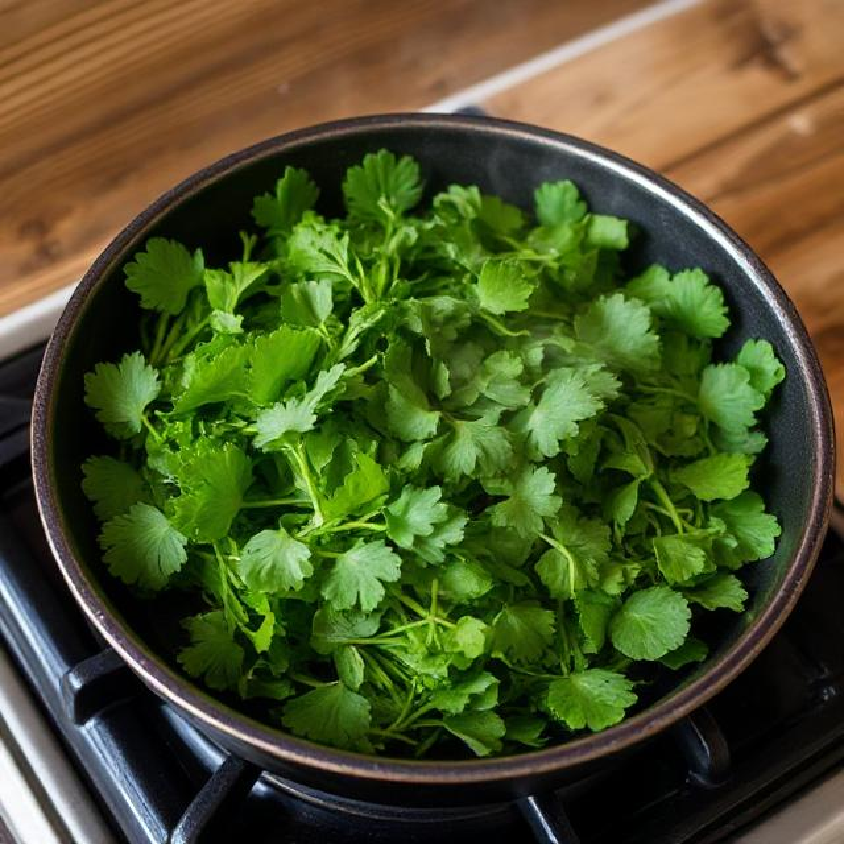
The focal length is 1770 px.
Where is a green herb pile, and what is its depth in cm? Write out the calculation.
Position in the image: (431, 462)
Endpoints: (99, 420), (774, 520)
Size in pixels = √((774 - 99)² + (520 - 420)²) = 682 px
Actual size ≈ 23.3 cm
Distance from the camera = focal length × actual size / size in pixels = 1770 × 23.3 / 682 = 60.5 cm
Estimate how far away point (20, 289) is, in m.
0.764
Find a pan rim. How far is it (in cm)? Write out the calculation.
Position in the image: (401, 766)
Endpoints: (38, 503), (830, 476)
Size in pixels = √((830 - 38)² + (503 - 476)²) = 792 px
Actual size ≈ 25.5 cm
Distance from the camera = focal length × actual size / size in pixels = 1770 × 25.5 / 792 = 57.0 cm
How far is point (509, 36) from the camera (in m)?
0.873
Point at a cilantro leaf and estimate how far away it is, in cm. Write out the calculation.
Position in the image: (683, 300)
Endpoints: (637, 277), (728, 323)
Size in pixels = √((728 - 637)² + (323 - 277)²) = 102 px
Actual size ≈ 3.8 cm
Distance from the camera = focal length × actual size / size in pixels = 1770 × 3.8 / 102 = 65.9 cm
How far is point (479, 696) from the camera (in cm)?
58.0
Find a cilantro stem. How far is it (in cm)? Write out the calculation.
Position in the image: (307, 480)
Endpoints: (296, 445), (321, 524)
Size in pixels = √((321 - 296)² + (524 - 445)²) = 83 px
Actual size ≈ 2.7 cm
Distance from the camera = focal length × actual size / size in pixels = 1770 × 2.7 / 83 = 57.6 cm
